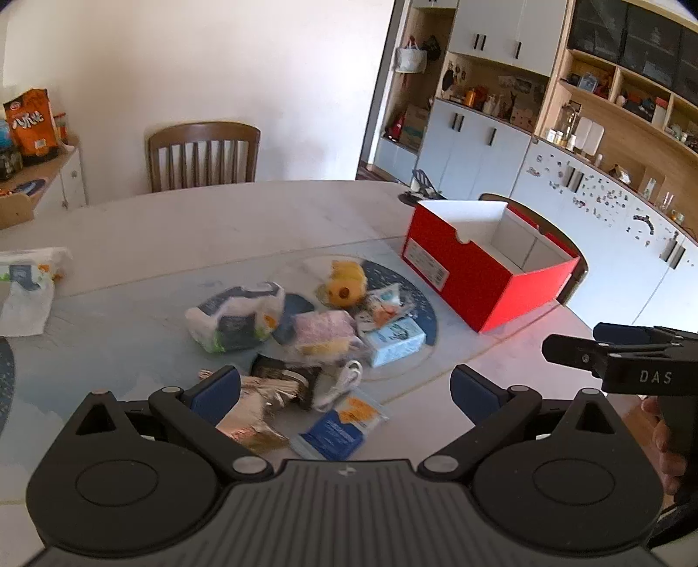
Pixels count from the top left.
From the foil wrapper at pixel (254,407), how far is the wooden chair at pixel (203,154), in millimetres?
Approx. 1198mm
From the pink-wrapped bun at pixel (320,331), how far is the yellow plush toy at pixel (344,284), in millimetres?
Approx. 100mm
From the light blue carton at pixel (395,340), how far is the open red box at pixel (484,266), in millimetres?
Approx. 167mm
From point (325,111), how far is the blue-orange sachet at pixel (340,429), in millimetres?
Approx. 1374mm
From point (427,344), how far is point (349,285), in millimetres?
Approx. 125mm
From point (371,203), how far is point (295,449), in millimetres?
Approx. 588mm
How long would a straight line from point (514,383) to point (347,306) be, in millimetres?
Approx. 246mm
